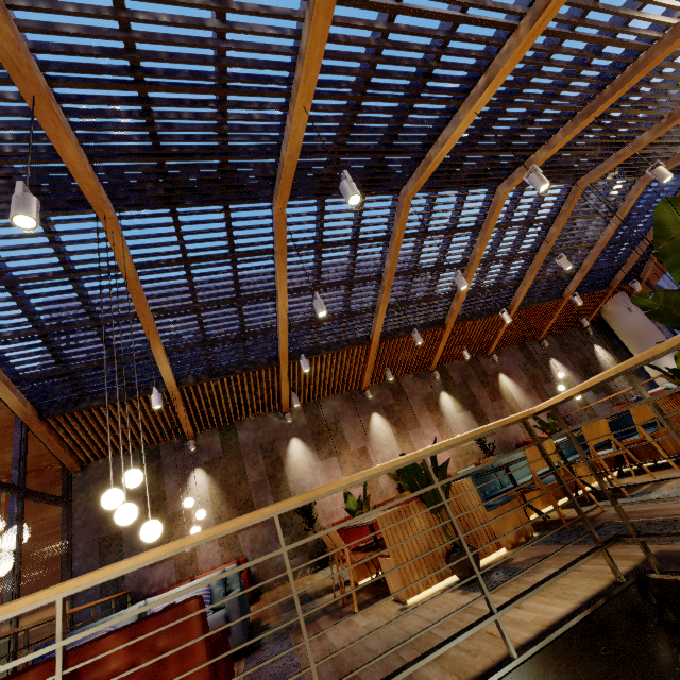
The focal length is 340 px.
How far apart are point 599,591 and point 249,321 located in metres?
7.08

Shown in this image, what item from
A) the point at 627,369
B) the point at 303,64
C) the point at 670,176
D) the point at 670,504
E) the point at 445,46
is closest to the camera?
the point at 627,369

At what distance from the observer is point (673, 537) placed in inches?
75.1

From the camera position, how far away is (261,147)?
4.94 metres

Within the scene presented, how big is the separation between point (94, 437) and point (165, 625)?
8.24m

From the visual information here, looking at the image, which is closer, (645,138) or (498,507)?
(498,507)

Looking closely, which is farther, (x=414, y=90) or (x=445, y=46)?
(x=414, y=90)

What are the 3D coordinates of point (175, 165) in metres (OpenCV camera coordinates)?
(-2.34, -2.50, 4.86)

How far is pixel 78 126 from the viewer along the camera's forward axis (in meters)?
3.88

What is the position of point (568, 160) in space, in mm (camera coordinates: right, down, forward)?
(5324, -4163, 7906)

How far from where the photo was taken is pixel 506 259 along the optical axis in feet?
32.6

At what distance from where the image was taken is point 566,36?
14.7ft

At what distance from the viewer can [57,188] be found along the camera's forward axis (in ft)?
15.2

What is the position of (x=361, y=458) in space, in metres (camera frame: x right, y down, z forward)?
(0.65, 3.52, 10.10)

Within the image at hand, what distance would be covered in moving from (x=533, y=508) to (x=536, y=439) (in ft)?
8.17

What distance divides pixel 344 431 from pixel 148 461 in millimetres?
5405

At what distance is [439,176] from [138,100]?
5.44 meters

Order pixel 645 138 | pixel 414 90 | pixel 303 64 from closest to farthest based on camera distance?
1. pixel 303 64
2. pixel 414 90
3. pixel 645 138

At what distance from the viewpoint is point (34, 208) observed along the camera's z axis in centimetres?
254

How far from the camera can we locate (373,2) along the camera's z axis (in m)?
3.46

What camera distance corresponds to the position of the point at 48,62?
128 inches

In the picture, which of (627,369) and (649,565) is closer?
(627,369)

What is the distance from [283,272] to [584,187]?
27.0 ft
